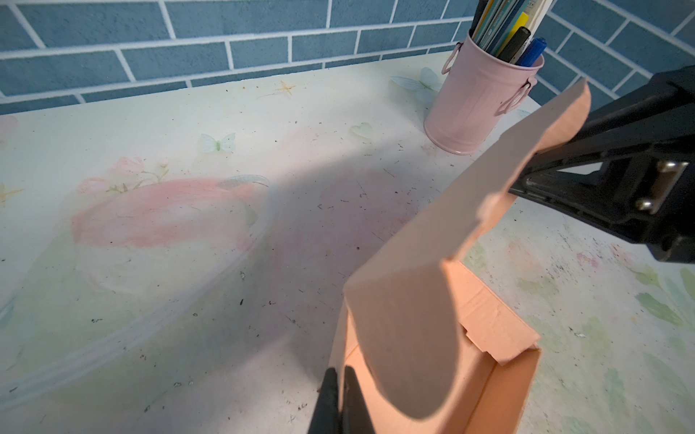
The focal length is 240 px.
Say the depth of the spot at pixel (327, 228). 27.3 centimeters.
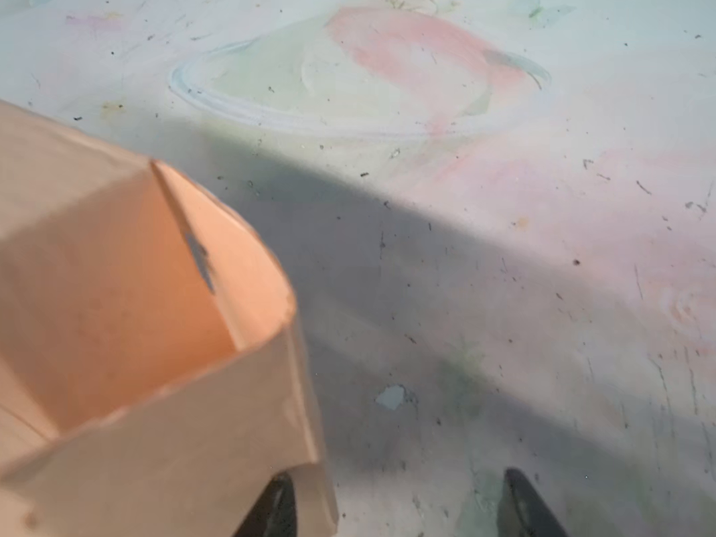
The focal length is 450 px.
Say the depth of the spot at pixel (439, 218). 24.2 centimeters.
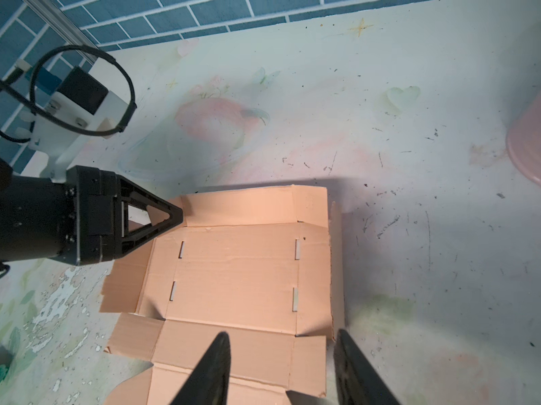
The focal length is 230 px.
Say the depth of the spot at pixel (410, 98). 25.8 centimeters.
